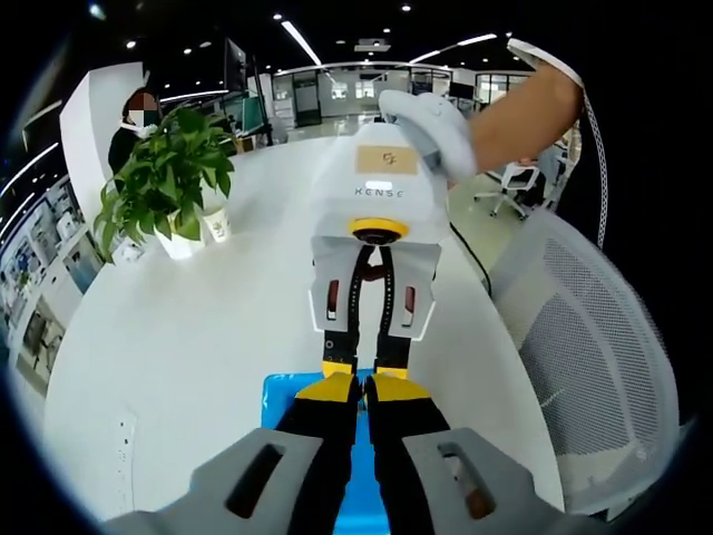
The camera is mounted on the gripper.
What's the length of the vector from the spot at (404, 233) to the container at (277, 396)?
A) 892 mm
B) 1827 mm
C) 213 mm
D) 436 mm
C
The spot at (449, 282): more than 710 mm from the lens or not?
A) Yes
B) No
B
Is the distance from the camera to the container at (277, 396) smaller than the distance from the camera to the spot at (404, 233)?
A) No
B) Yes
A
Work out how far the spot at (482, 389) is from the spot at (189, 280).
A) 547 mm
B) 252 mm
A
